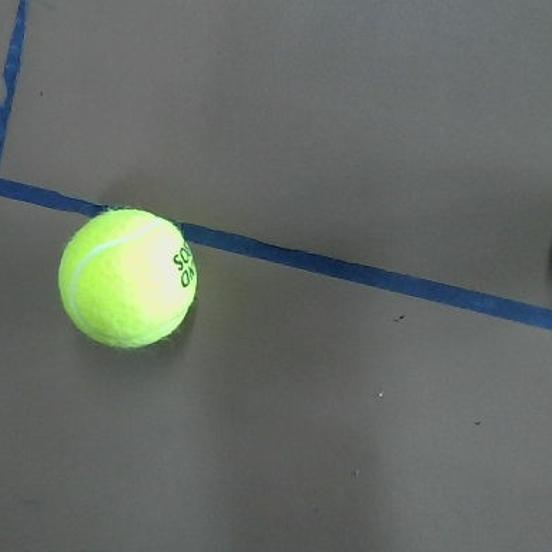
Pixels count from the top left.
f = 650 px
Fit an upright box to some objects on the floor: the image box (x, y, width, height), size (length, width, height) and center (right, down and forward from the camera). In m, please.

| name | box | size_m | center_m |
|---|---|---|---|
| yellow tennis ball | [58, 209, 139, 139] | [0.064, 0.059, 0.065] | [-0.068, -0.001, 0.330] |

